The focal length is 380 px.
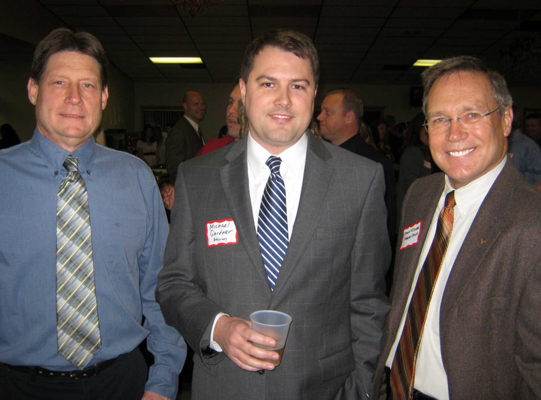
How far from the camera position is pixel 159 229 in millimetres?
1541

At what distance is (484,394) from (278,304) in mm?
681

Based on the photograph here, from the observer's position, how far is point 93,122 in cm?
141

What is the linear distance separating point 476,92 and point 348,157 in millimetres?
490

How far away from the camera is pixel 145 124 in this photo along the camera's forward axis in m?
12.4

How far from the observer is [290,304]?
4.05 feet

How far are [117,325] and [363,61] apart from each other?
9166 millimetres

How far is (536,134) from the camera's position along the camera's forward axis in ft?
16.7

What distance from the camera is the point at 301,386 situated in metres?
1.22

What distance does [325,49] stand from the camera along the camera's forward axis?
8234mm

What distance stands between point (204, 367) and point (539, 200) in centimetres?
121

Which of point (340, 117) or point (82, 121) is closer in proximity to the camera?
point (82, 121)

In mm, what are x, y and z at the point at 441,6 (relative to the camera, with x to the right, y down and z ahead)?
(2693, -3048, 5973)

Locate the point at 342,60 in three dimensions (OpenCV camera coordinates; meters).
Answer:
(1.73, -3.35, 9.09)

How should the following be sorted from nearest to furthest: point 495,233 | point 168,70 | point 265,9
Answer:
point 495,233 → point 265,9 → point 168,70

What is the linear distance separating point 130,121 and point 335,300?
11969 mm

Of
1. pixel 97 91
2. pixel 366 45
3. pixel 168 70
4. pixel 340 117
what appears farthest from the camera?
pixel 168 70

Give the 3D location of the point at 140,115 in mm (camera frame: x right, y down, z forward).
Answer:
(-4238, -2748, 12344)

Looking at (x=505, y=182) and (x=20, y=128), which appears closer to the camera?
(x=505, y=182)

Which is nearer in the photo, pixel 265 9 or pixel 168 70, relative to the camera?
pixel 265 9

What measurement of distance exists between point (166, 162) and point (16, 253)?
316 cm

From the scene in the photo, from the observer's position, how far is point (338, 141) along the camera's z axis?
138 inches

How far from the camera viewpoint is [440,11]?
242 inches
